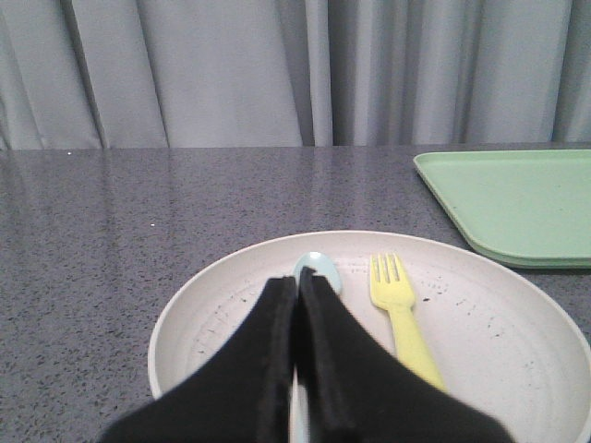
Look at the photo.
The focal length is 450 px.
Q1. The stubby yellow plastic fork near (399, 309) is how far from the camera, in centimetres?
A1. 26.1 cm

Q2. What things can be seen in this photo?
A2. A pale plate holding a yellow fork and a pale spoon, a flat green tray or board, a dark speckled surface, a grey curtain, and the dark gripper.

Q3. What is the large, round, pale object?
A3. A plate

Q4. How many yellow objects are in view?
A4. Just one

